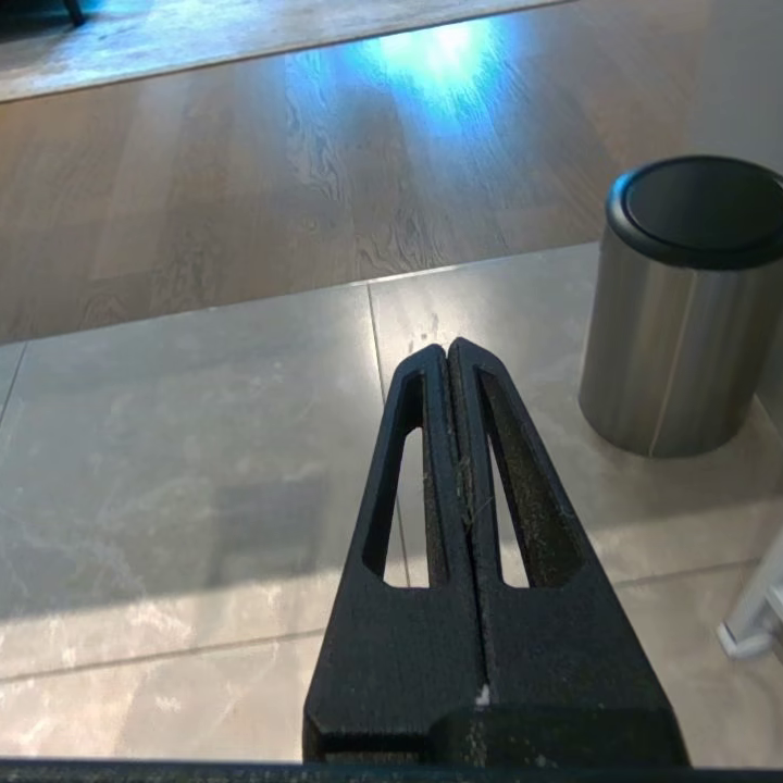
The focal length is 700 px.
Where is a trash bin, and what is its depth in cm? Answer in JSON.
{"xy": [706, 213], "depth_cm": 71.7}
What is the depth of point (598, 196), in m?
1.242
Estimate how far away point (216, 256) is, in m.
1.261
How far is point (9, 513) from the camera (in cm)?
94.1
